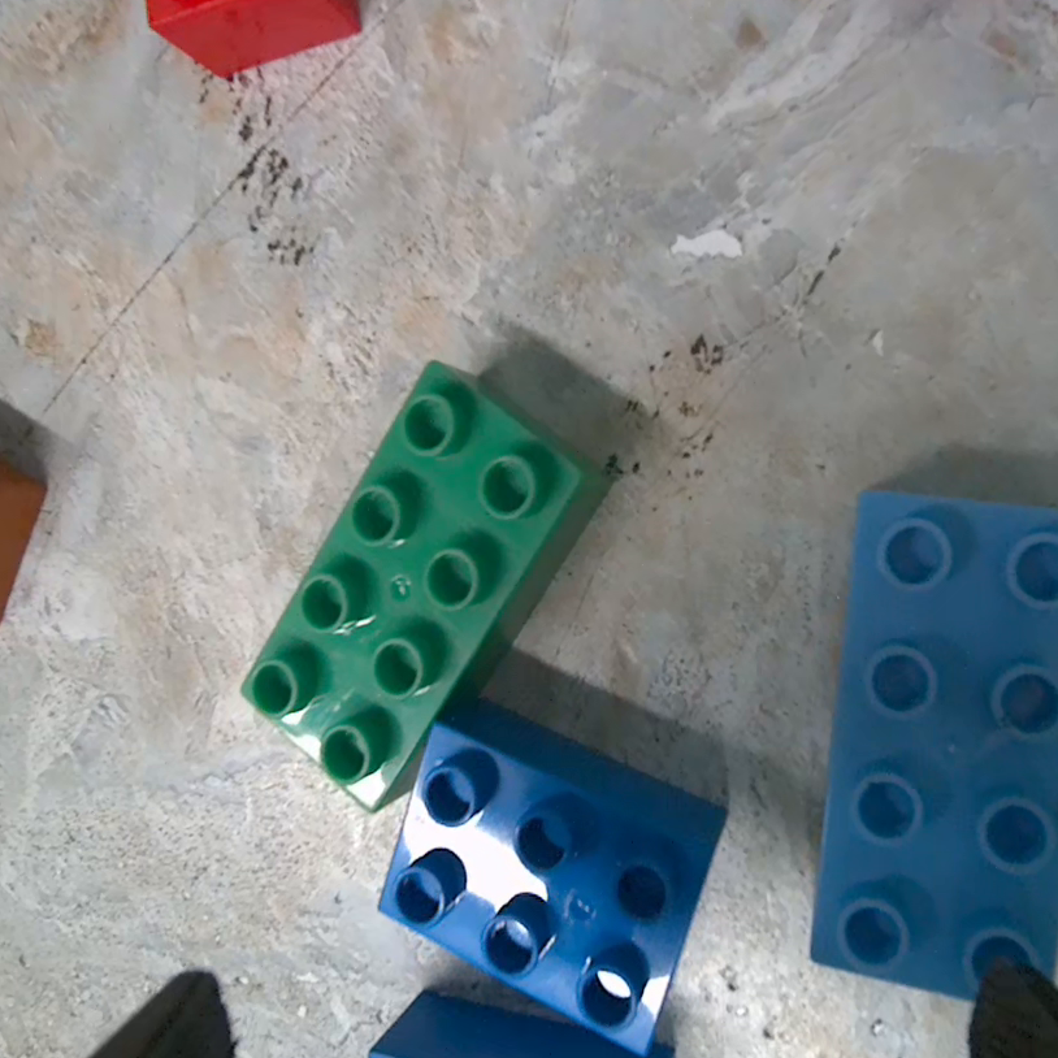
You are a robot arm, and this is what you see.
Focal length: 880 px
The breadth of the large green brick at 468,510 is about 3.4 centimeters.
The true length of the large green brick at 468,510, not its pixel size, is 6.1 centimeters.
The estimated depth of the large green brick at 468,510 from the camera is 14.0 centimeters.
